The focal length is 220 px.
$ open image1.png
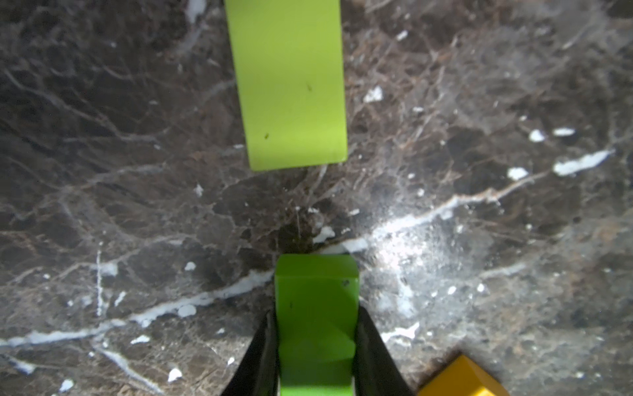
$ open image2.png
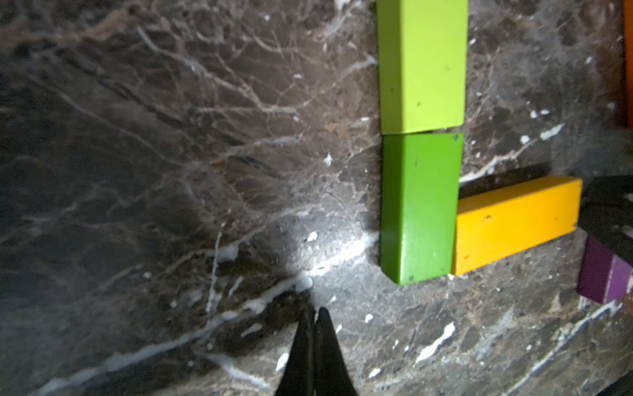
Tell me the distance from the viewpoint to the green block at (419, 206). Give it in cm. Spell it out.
nine centimetres
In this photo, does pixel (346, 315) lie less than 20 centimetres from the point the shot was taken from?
yes
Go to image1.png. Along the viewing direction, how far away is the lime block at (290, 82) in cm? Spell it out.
six centimetres
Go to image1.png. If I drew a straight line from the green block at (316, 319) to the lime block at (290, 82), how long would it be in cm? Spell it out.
seven centimetres
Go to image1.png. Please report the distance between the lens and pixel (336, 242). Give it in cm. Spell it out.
nine centimetres
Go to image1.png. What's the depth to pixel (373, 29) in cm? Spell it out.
seven centimetres
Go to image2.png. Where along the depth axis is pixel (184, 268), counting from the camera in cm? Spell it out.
eight centimetres
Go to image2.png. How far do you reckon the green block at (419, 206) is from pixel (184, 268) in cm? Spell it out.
nine centimetres
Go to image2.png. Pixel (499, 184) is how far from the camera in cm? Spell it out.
thirteen centimetres
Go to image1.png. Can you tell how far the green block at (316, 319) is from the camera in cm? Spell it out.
eight centimetres
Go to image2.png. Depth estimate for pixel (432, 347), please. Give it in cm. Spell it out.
thirteen centimetres
